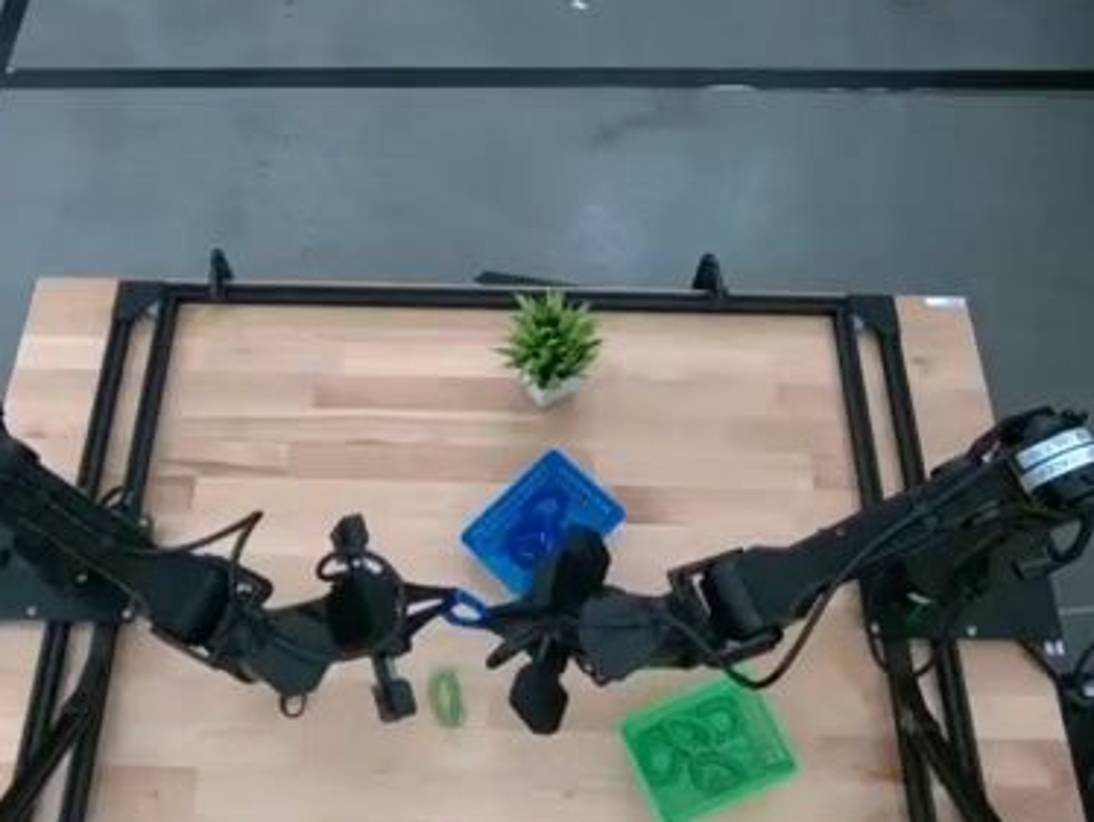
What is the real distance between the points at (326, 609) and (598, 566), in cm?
25.0
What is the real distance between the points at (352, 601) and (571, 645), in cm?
19.1
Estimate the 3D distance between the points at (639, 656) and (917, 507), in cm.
22.9
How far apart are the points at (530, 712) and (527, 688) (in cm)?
1.9
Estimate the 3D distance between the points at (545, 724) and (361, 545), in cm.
21.9
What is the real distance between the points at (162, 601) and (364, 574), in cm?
16.0
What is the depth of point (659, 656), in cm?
69.4
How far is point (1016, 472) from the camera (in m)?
0.705
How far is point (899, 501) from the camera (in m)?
0.683
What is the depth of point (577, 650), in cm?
79.9
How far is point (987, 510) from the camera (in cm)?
65.0
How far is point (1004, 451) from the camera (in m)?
0.710
